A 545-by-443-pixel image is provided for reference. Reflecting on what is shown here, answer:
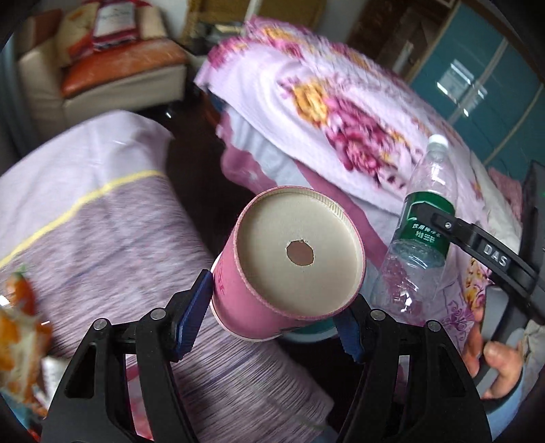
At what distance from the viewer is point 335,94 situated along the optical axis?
381 mm

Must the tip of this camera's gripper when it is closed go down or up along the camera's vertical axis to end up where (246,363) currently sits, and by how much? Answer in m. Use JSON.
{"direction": "down", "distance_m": 0.102}

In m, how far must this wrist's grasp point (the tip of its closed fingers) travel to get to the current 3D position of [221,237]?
0.734

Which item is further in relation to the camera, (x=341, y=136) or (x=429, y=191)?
(x=341, y=136)

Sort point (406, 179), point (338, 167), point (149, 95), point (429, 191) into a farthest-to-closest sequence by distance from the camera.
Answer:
point (149, 95) > point (338, 167) > point (406, 179) > point (429, 191)

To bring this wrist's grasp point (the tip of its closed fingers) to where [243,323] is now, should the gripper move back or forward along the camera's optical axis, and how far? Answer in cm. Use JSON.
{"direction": "back", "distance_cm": 3.7}

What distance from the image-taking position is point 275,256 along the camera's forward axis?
0.250 ft

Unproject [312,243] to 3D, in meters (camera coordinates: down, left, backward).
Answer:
(0.008, -0.018, -0.082)

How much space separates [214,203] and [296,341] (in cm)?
75.1

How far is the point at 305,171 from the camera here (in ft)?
1.470

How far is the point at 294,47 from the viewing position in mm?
457

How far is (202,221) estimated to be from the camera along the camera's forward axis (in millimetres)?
852

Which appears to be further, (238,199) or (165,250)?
(238,199)

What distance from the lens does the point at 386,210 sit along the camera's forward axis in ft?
1.043

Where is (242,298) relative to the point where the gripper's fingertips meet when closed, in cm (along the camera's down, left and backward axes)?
(-0.6, 0.9, 5.5)

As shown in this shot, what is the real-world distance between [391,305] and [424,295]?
0.031 m

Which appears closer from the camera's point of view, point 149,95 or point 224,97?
point 224,97

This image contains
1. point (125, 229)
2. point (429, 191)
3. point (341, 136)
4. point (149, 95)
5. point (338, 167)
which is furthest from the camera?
point (149, 95)

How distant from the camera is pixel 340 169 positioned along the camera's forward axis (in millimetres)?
369

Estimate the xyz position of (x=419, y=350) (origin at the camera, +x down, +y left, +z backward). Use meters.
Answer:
(0.051, -0.061, -0.054)

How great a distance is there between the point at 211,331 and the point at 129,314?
0.084 meters

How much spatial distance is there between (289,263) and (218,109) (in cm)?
72.3

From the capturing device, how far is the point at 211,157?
1011 millimetres

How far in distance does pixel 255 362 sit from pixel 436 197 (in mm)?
237

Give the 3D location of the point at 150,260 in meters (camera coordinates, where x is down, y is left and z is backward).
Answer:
(0.040, 0.122, -0.191)

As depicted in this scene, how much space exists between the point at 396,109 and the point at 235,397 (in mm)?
612

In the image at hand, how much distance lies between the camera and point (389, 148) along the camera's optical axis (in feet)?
1.097
